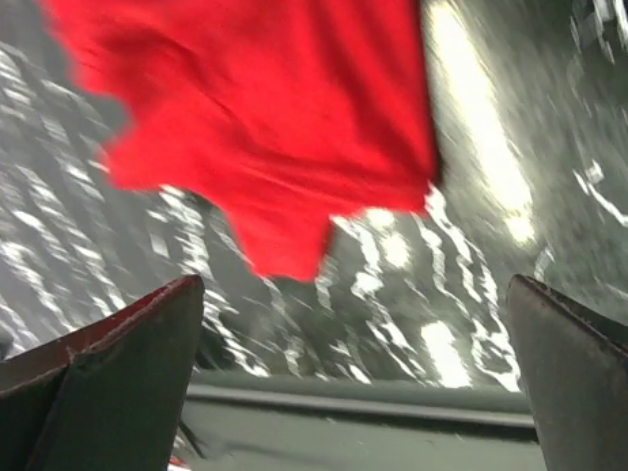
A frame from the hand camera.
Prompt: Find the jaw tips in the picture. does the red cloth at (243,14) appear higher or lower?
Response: higher

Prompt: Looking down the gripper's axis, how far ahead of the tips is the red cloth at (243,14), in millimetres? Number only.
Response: 138

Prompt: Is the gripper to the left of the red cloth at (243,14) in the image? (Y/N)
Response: N

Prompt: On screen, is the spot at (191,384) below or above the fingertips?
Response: below

